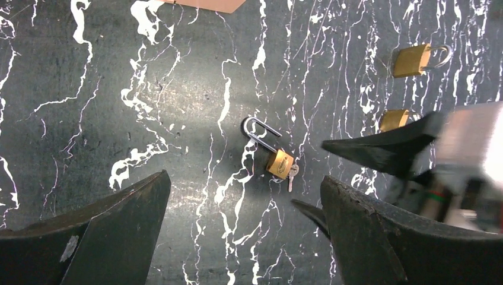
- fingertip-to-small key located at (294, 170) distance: 19 centimeters
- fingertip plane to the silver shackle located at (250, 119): 13 centimeters
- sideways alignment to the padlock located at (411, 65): right 25 centimeters
